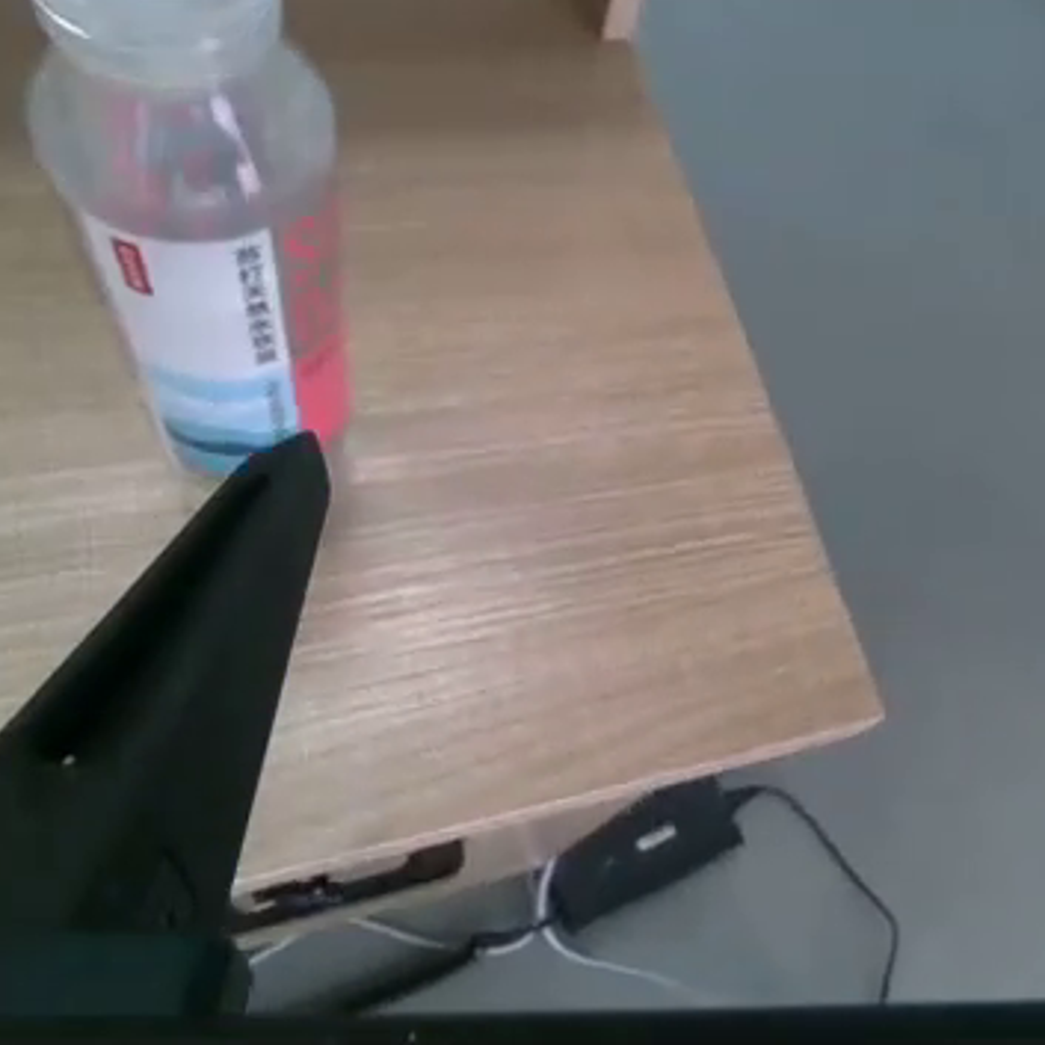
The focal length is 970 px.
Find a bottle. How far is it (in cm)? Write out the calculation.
Position in the image: (196, 244)
Edge pixels: (81, 230), (335, 216)
Span in the image = √((335 - 81)² + (230 - 216)²) = 254 px
True span ≈ 5.1 cm
Distance from the camera = focal length × true span / span in the image = 970 × 5.1 / 254 = 19.5 cm
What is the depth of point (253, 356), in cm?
23.4
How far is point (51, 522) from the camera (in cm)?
31.7
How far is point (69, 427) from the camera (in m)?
0.331
